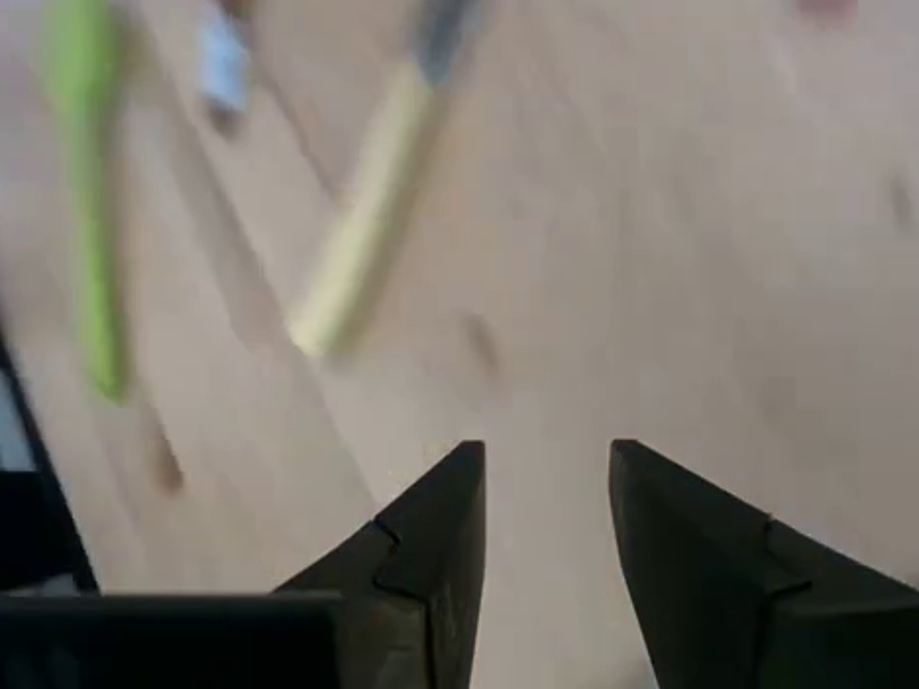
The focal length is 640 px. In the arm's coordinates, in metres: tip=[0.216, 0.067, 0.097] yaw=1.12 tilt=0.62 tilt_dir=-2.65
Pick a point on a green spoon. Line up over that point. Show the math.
Green spoon: at (91, 177)
Where the gripper would land: (681, 417)
Gap right in the picture: about -0.282 m
Gap up in the picture: about 0.106 m
Picture right, in the arm's axes = (cos(yaw), sin(yaw)) = (cos(1.12), sin(1.12)) = (0.436, 0.900)
Picture up, in the arm's axes = (-sin(yaw), cos(yaw)) = (-0.900, 0.436)
Move = gap right * picture right + gap up * picture up = -0.282 * (0.436, 0.900) + 0.106 * (-0.900, 0.436) = (-0.218, -0.208) m
New position = tip + move = (0.216, 0.067) + (-0.218, -0.208) = (-0.002, -0.141) m
Distance to move = sqrt((-0.218)^2 + (-0.208)^2) = 0.301 m
Lined up already (within 0.02 m)? 0.301 >= 0.02, so no
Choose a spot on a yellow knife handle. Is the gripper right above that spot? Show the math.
Yellow knife handle: at (366, 216)
Where the gripper would land: (681, 417)
Gap right in the picture: about -0.117 m
Gap up in the picture: about 0.071 m
Picture right, in the arm's axes = (cos(yaw), sin(yaw)) = (cos(1.12), sin(1.12)) = (0.436, 0.900)
Picture up, in the arm's axes = (-sin(yaw), cos(yaw)) = (-0.900, 0.436)
Move = gap right * picture right + gap up * picture up = -0.117 * (0.436, 0.900) + 0.071 * (-0.900, 0.436) = (-0.115, -0.074) m
New position = tip + move = (0.216, 0.067) + (-0.115, -0.074) = (0.101, -0.007) m
Distance to move = sqrt((-0.115)^2 + (-0.074)^2) = 0.137 m
Lined up (within 0.02 m)? 0.137 >= 0.02, so no
